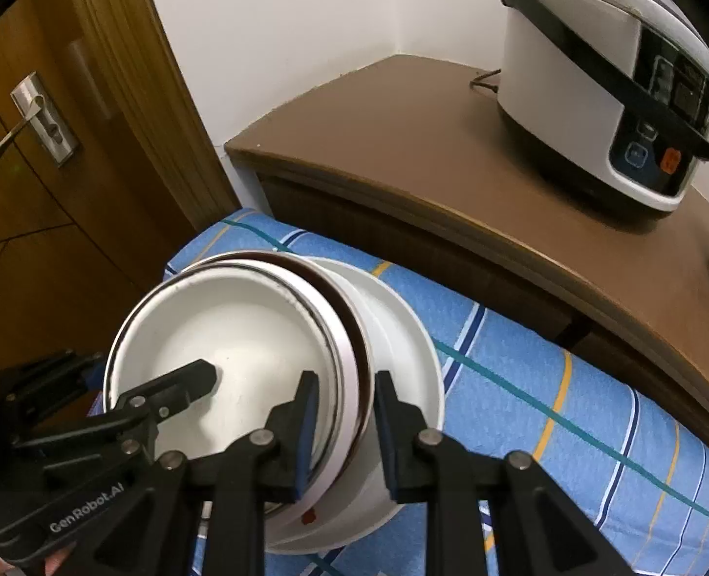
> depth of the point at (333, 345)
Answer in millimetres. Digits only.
104
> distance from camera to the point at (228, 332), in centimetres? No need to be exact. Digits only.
14
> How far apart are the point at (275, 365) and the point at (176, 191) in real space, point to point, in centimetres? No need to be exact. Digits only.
22
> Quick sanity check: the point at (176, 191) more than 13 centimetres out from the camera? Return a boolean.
True
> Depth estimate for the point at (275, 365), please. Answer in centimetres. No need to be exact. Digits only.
14
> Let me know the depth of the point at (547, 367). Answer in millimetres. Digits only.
169
